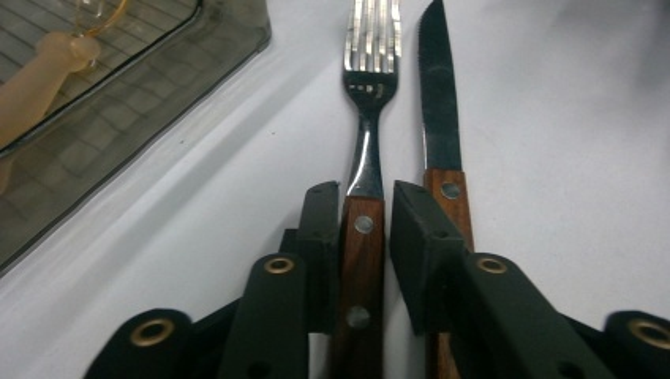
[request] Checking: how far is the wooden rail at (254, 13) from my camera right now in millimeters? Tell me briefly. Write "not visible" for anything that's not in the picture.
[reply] not visible
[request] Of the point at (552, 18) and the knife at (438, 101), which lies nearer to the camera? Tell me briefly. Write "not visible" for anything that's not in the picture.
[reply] Should be the knife at (438, 101).
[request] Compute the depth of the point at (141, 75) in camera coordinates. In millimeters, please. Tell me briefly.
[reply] About 110 millimetres from the camera.
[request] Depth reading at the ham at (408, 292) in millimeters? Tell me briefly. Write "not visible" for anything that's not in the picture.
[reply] not visible
